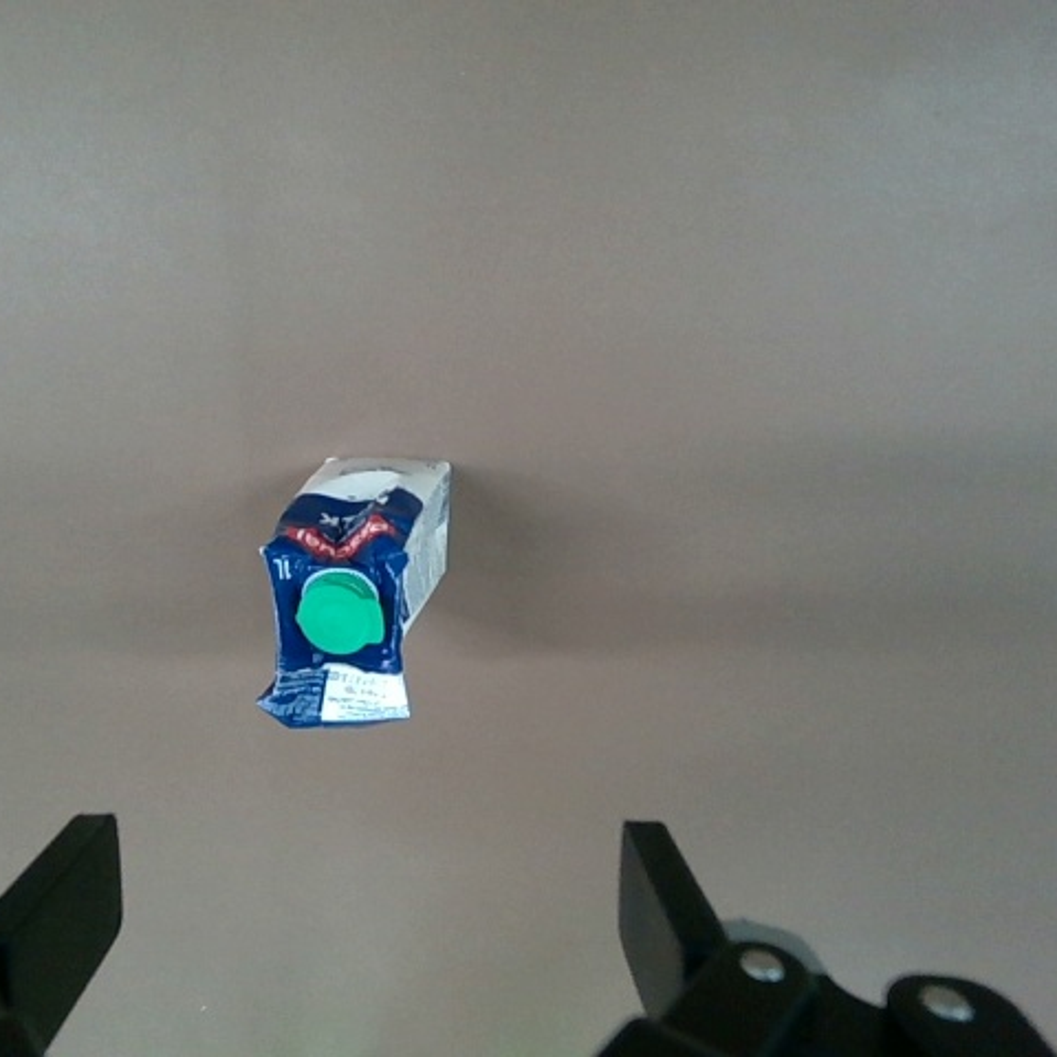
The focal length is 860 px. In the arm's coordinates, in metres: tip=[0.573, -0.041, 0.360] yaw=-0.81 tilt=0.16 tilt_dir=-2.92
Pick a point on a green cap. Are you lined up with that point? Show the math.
Green cap: at (338, 611)
Spot straight below the gripper: (459, 482)
Offset right in the picture ≈ -0.039 m
Offset up in the picture ≈ -0.013 m
Picture right, in the arm's axes = (cos(yaw), sin(yaw)) = (cos(-0.81), sin(-0.81)) = (0.689, -0.724)
Picture up, in the arm's axes = (-sin(yaw), cos(yaw)) = (0.724, 0.689)
Move = offset right * picture right + offset up * picture up = -0.039 * (0.689, -0.724) + (-0.013) * (0.724, 0.689) = (-0.036, 0.019) m
Target = tip + move = (0.573, -0.041) + (-0.036, 0.019) = (0.537, -0.022) m
Length of the move = sqrt((-0.036)^2 + 0.019^2) = 0.041 m
Lined up (within 0.02 m)? 0.041 >= 0.02, so no
